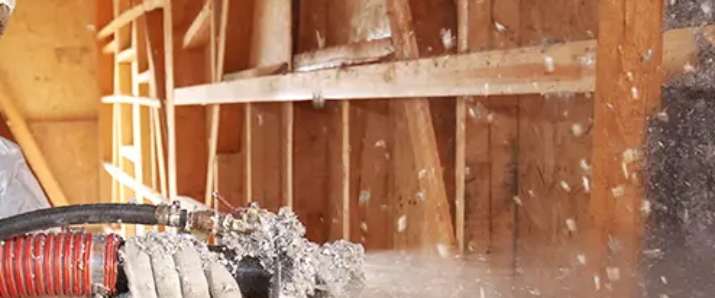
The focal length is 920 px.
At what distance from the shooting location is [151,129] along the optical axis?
4984mm

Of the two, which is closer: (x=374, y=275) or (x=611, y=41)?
(x=611, y=41)

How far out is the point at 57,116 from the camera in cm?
726

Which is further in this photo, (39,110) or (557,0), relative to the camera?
(39,110)

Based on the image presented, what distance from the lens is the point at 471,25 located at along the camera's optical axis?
185cm

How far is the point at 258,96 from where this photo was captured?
2.83m

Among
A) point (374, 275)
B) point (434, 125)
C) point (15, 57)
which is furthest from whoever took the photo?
point (15, 57)

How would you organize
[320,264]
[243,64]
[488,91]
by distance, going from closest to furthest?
1. [320,264]
2. [488,91]
3. [243,64]

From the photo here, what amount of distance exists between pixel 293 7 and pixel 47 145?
5005mm

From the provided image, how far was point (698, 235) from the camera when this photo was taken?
119 cm

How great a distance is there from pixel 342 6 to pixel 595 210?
1.53 m

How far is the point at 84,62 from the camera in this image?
729cm

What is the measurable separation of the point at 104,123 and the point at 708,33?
6.66 m

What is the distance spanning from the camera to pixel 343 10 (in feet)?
8.73

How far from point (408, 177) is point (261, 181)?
1.00 metres

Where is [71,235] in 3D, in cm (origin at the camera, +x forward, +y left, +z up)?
(108, 35, -10)

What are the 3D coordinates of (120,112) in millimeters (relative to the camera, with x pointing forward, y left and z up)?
(6588, 1740, 278)

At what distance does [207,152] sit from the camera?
12.7 ft

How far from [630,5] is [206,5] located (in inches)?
106

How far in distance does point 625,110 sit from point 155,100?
11.7 feet

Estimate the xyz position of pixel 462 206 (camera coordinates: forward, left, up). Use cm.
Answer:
(189, -20, -12)

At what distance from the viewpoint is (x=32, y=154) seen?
6.82 meters

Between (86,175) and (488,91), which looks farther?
(86,175)
